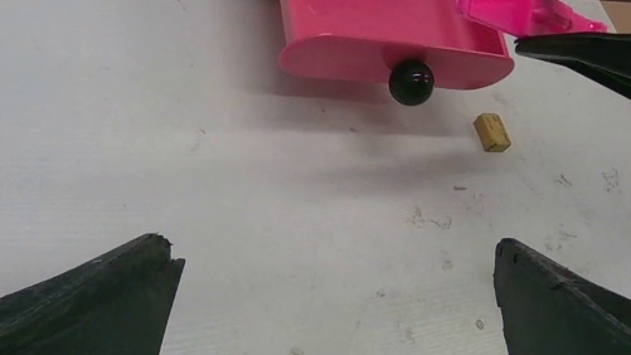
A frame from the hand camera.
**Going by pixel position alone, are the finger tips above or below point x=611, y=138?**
below

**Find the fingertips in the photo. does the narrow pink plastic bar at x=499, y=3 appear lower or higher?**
higher

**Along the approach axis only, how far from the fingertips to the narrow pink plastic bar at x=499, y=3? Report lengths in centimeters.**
15.9 centimeters

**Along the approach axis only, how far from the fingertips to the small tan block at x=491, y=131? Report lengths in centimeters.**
25.3 centimeters

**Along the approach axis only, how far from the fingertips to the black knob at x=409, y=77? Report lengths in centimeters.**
19.8 centimeters

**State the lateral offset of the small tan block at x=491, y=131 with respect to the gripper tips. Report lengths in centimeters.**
right: 12.4 centimeters

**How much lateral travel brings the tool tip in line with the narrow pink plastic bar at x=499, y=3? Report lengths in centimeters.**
right: 7.7 centimeters

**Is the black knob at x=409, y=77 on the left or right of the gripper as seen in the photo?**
right

